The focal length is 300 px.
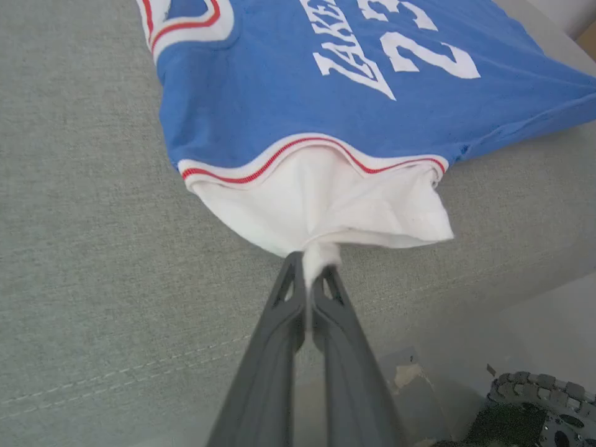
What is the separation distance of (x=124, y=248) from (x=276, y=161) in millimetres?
95

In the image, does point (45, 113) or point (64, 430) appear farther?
point (45, 113)

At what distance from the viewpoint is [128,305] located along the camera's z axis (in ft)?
0.519

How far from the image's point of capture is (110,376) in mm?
148

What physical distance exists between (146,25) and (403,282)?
0.255 meters

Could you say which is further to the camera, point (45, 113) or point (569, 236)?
point (569, 236)

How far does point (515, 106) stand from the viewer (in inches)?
11.03

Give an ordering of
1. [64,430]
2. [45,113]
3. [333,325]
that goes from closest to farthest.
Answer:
[333,325], [64,430], [45,113]

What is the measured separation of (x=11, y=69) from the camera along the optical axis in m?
0.188

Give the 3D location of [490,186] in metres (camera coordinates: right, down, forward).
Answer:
(0.169, -0.033, 0.255)

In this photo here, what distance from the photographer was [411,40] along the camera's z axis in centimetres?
29.1

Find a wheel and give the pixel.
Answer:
[563, 412]

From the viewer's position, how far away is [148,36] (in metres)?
0.213

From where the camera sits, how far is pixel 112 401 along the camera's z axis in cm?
14.7

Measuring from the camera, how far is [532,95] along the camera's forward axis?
0.293 meters

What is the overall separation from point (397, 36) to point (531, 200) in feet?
0.658

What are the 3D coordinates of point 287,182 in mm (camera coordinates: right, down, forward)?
(-6, -23, 175)
